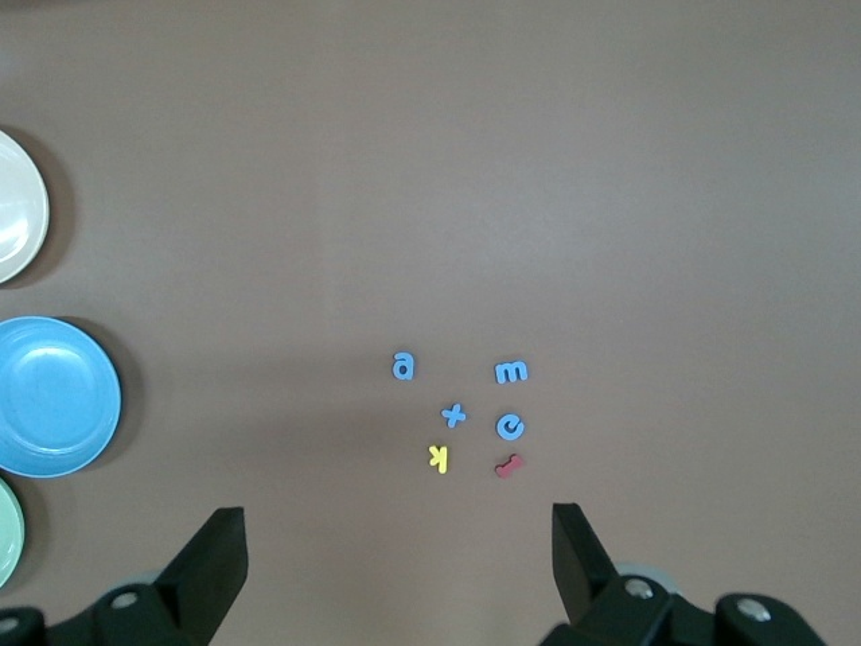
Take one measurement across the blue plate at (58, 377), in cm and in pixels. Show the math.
Real size ≈ 19.0 cm
Edge pixels: (60, 320), (60, 475)
Size in the image = 475 - 320 = 155 px
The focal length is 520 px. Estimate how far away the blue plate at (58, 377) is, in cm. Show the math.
Distance from the camera = focal length · real size / size in the image = 520 · 19.0 / 155 = 63.7 cm
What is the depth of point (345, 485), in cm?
65.5
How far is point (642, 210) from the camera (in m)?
0.621
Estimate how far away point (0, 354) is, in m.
0.635
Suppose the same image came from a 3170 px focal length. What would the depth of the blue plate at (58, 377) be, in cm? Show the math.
Distance from the camera = focal length · real size / size in the image = 3170 · 19.0 / 155 = 388.6 cm
